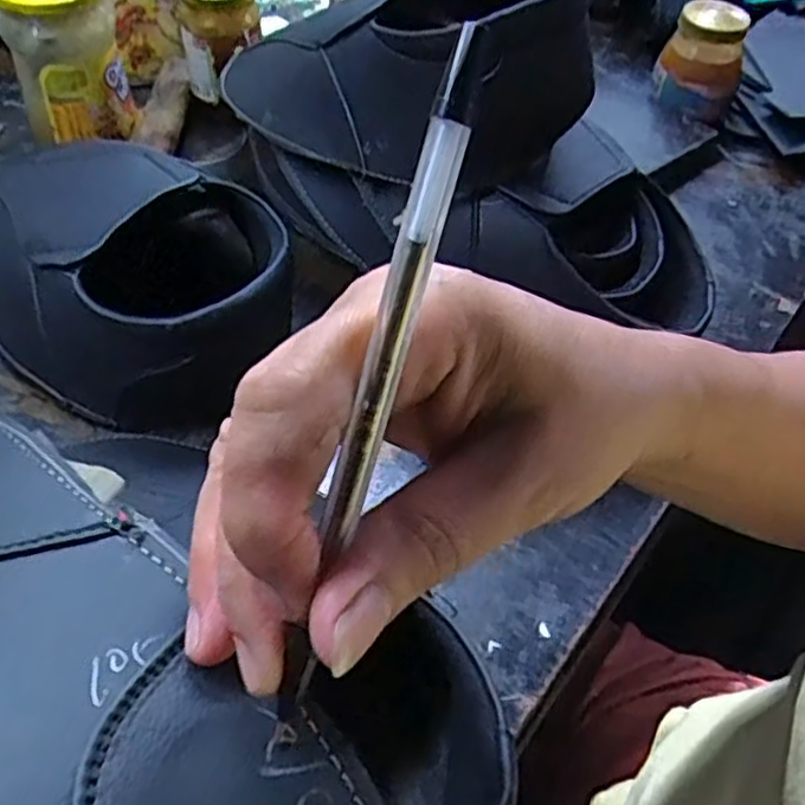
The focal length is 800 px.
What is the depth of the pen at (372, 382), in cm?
15.2
